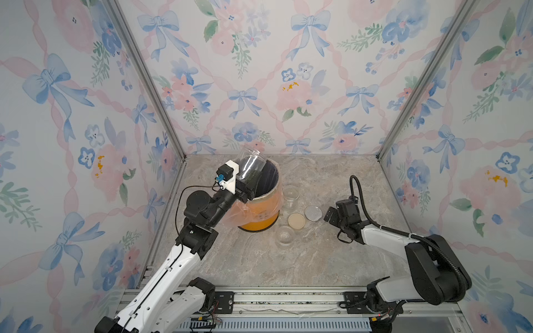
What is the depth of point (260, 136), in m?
1.170
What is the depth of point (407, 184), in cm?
104.1
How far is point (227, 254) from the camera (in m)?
0.872
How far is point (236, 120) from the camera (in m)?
1.085
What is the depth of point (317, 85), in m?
0.945
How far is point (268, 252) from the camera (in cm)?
87.9
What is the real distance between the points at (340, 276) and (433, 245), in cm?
44.2
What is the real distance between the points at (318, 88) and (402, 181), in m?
0.649
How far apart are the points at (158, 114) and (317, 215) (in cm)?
90.8
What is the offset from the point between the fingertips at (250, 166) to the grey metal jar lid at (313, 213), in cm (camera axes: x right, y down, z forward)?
26.7, 20.6, 35.3
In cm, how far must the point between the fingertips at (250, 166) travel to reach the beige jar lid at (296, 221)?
43.5
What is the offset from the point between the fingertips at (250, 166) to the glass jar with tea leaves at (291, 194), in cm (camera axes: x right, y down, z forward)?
15.7, 10.8, 30.5
